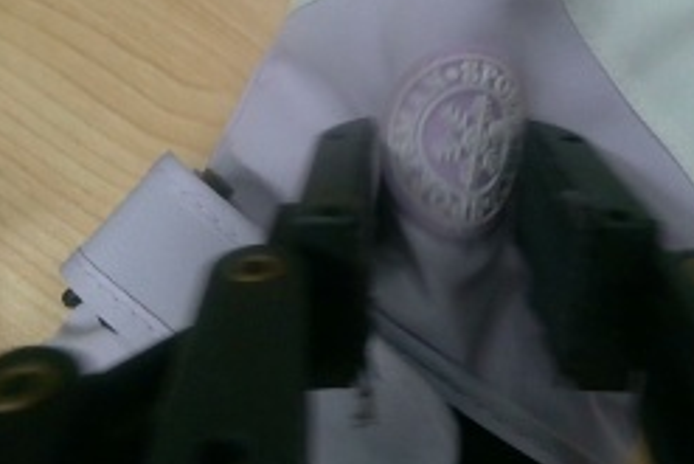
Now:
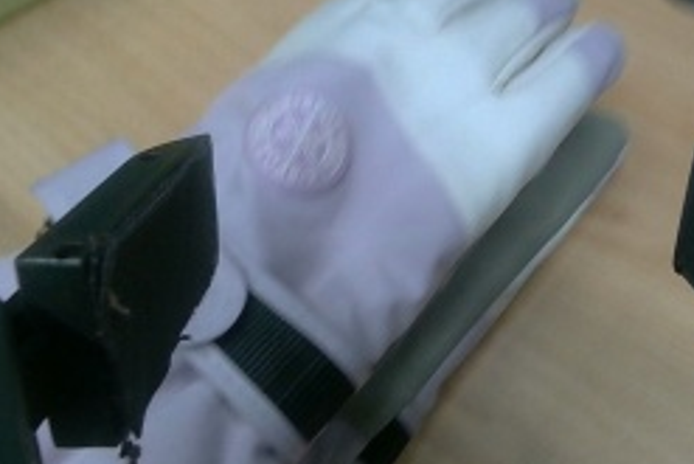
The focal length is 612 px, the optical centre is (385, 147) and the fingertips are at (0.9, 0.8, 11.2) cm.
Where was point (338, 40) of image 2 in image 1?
out of view
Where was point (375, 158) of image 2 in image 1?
[562, 119]
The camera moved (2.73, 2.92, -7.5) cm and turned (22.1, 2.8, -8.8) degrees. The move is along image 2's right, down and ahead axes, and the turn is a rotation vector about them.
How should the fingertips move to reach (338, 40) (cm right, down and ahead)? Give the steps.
Same point in image 1: out of view, so can't triangulate
Depth by eye ≈ 18.0 cm
Right of the camera = (x - centre x) · depth / focal length = (338 - 385) · 18.0 / 612 = -1.4 cm
Down from the camera = (y - centre y) · depth / focal length = (40 - 147) · 18.0 / 612 = -3.1 cm
Offset = (right, down, depth) - fingertips = (-1.4, -3.1, 18.0) - (0.9, 0.8, 11.2) = (-2.3, -3.9, 6.8) cm
Would closing now pinch that exact spot? no
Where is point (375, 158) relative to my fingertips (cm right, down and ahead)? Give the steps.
Same point in image 1: (562, 119)
Lens distortion: small
With the camera's turn undone = (562, 119) rotated by (-22.1, -2.8, 8.8) degrees = (524, 389)
Disparity in y = 389 - 158 = 231 px
Pixels from centre = 389 - 147 = 242 px
Depth = (focal length · move down - pixels from centre · move ahead) / disparity = (612 · 2.92 - 242 · (-7.5)) / 231 = (1787.04 - (-1815)) / 231 = 3602.04 / 231 = 15.6 cm
Right of the camera = (x - centre x) · depth / focal length = (375 - 385) · 15.6 / 612 = -0.3 cm
Down from the camera = (y - centre y) · depth / focal length = (158 - 147) · 15.6 / 612 = 0.3 cm
Offset = (right, down, depth) - fingertips = (-0.3, 0.3, 15.6) - (0.9, 0.8, 11.2) = (-1.2, -0.5, 4.4) cm
Would closing now pinch that exact spot? no
